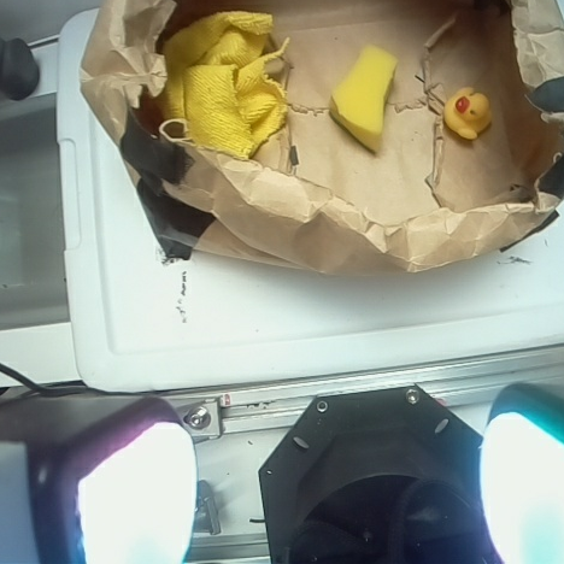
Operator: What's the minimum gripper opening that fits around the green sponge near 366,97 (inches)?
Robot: 1.4 in
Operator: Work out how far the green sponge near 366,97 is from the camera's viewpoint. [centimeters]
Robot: 26.4 cm
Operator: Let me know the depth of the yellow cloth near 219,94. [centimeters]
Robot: 24.5 cm
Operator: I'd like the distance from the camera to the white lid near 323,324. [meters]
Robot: 0.275 m
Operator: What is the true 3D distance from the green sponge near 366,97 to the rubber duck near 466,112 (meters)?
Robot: 0.067 m
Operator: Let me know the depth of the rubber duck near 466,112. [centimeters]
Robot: 25.9 cm
